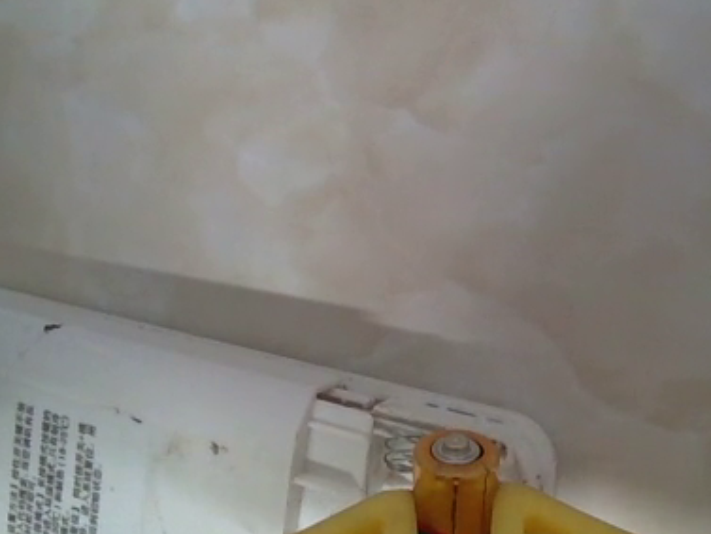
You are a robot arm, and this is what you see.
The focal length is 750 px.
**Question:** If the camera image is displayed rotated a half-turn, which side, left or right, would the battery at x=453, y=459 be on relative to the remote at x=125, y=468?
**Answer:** left

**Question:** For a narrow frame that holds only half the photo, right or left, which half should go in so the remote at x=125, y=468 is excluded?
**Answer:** right

